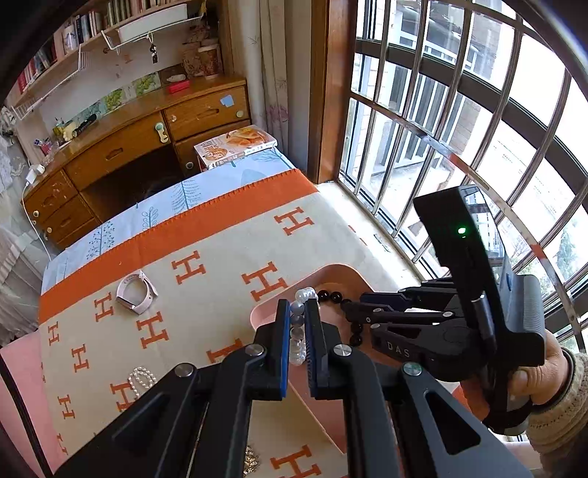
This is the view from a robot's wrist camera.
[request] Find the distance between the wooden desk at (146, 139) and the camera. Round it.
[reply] 26 inches.
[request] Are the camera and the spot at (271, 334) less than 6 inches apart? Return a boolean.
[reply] True
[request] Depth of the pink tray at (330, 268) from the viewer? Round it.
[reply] 10 inches.
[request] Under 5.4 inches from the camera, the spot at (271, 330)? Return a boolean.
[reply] True
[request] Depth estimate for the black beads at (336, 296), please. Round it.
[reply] 10 inches.
